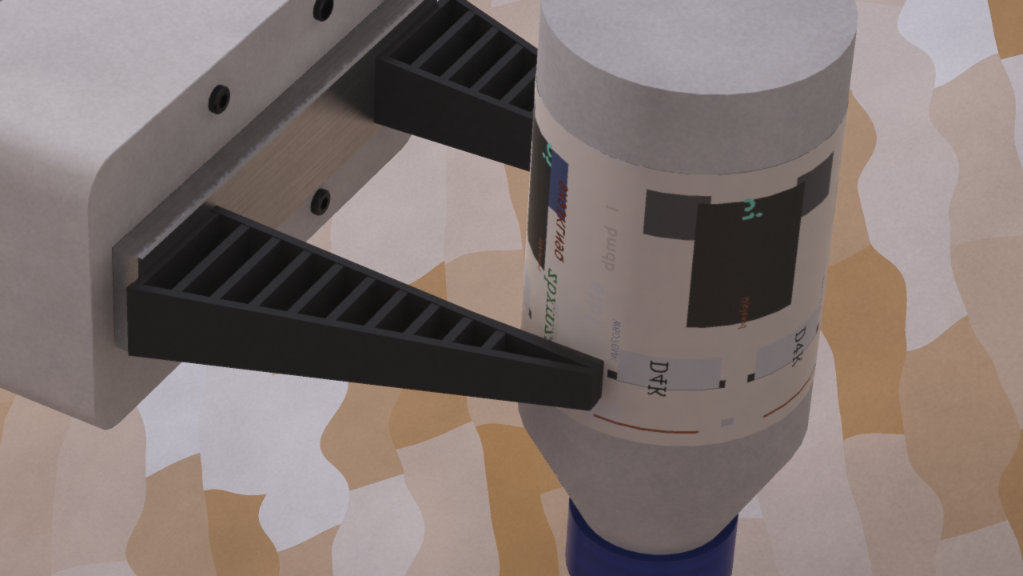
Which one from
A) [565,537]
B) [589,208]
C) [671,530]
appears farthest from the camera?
[565,537]

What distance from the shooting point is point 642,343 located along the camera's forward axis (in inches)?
22.55

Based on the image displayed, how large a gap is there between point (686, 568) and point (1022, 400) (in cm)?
20.1

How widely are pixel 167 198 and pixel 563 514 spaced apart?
0.792 feet

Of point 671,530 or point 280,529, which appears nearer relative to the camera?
point 671,530

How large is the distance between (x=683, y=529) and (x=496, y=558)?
0.214 meters

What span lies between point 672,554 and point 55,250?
0.393 feet

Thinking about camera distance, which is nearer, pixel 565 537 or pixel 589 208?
pixel 589 208

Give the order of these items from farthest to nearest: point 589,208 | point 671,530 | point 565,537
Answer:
1. point 565,537
2. point 671,530
3. point 589,208

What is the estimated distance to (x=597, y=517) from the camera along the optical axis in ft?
1.997

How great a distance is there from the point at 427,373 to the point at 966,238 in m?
0.284

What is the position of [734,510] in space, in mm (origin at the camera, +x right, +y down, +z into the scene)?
(38, 38, 606)

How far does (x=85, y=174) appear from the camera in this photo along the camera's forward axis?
574 mm

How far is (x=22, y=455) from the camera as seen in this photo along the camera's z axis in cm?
88.9

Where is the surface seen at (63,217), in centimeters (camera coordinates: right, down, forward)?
(-7.3, -1.2, 57.8)

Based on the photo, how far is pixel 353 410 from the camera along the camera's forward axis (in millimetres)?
863

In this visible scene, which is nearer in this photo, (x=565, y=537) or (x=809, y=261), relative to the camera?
(x=809, y=261)

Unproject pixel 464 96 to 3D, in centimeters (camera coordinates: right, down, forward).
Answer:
(-0.8, -3.4, 63.3)

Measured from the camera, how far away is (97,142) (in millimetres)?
578

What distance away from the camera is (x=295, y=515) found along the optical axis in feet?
2.772

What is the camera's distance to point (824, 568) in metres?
0.783

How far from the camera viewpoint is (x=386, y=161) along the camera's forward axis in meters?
0.673

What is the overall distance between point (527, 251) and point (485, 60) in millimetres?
70
